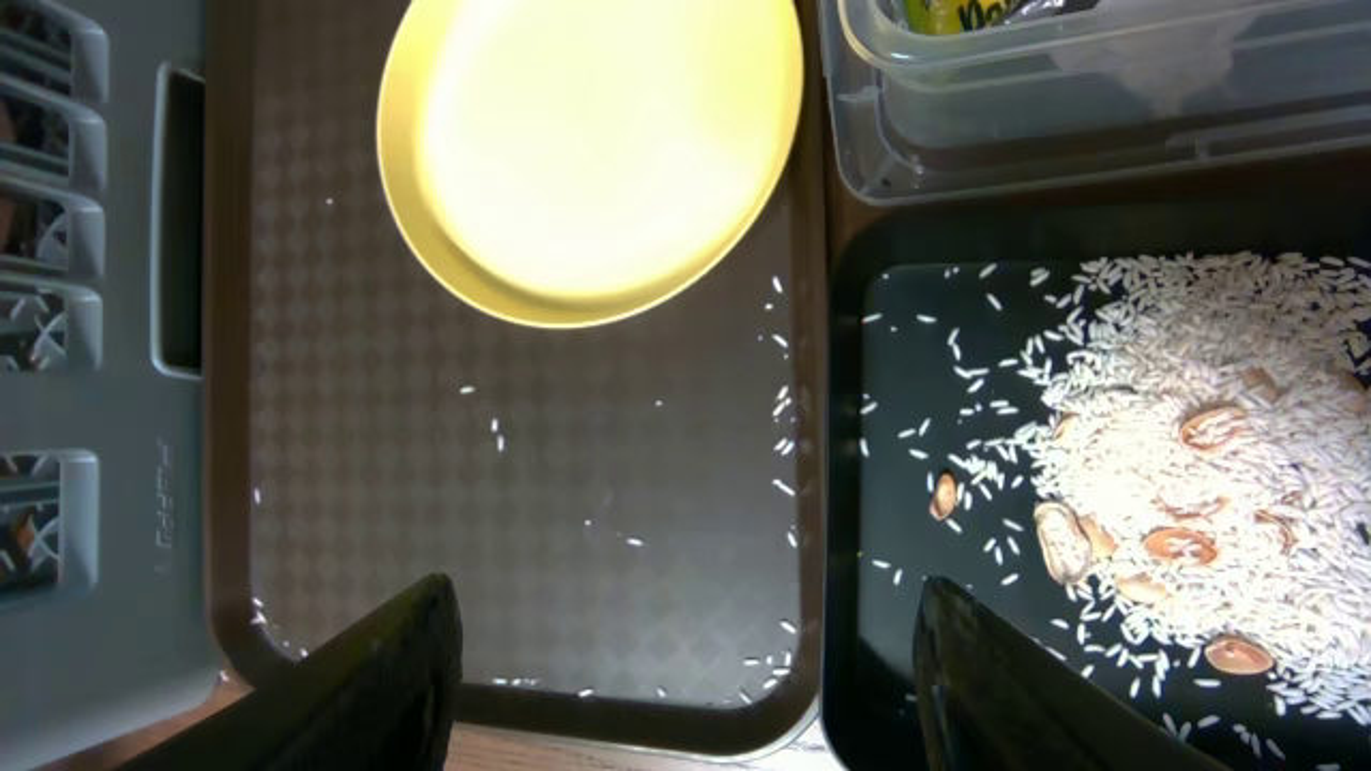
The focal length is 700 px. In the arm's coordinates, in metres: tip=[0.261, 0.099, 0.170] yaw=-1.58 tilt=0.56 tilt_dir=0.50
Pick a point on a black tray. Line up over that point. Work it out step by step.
Black tray: at (892, 363)
Where the gripper would land: (816, 501)
Offset right in the picture ≈ 0.028 m
Offset up in the picture ≈ 0.052 m
Picture right, in the arm's axes = (cos(yaw), sin(yaw)) = (cos(-1.58), sin(-1.58)) = (-0.009, -1.000)
Picture up, in the arm's axes = (-sin(yaw), cos(yaw)) = (1.000, -0.009)
Move = offset right · picture right + offset up · picture up = 0.028 · (-0.009, -1.000) + 0.052 · (1.000, -0.009) = (0.052, -0.028) m
Goal = tip + move = (0.261, 0.099) + (0.052, -0.028) = (0.313, 0.071) m
Length of the move = √(0.052² + (-0.028)²) = 0.059 m
Already lined up (within 0.02 m)? 0.059 ≥ 0.02, so no
